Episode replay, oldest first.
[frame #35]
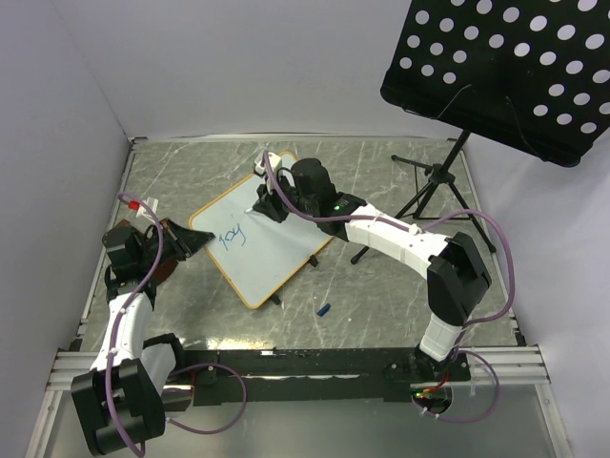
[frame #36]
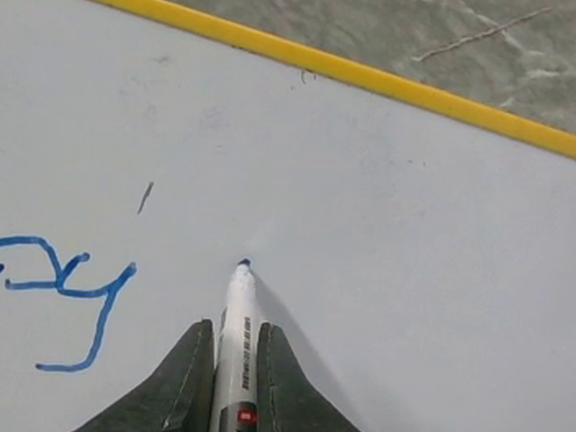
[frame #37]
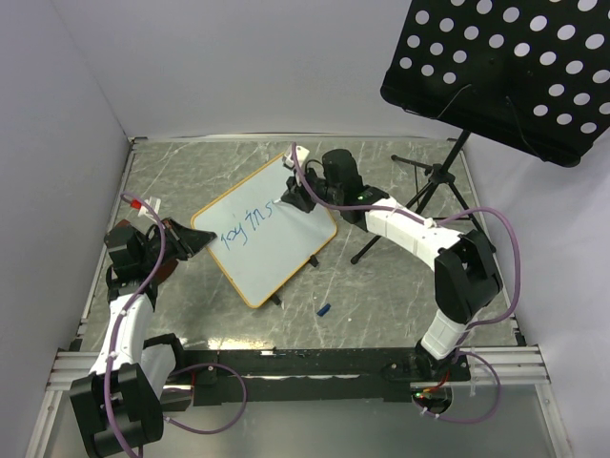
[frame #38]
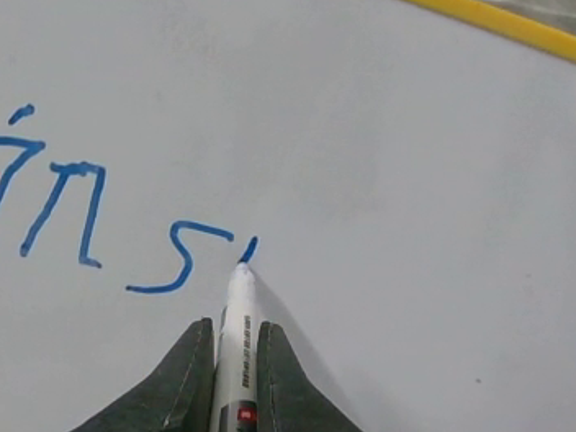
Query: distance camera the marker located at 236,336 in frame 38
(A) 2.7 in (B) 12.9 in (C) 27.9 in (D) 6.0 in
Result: D
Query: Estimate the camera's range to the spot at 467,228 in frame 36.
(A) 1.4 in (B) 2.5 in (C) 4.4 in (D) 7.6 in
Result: D
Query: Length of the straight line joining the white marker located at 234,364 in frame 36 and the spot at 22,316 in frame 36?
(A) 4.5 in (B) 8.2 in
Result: A
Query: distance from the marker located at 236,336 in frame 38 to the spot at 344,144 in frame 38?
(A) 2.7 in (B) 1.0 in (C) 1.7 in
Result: A
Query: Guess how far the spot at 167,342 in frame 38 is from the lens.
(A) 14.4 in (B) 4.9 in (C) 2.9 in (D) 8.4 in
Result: D
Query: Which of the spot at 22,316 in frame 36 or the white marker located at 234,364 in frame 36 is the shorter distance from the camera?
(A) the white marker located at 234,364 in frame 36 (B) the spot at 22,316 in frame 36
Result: A
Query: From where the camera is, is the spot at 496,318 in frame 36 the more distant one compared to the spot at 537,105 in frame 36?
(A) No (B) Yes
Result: A
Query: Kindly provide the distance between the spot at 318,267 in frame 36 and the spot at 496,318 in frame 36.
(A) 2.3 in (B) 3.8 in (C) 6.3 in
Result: A
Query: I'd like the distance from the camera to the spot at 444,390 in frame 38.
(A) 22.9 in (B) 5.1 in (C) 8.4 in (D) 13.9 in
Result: C
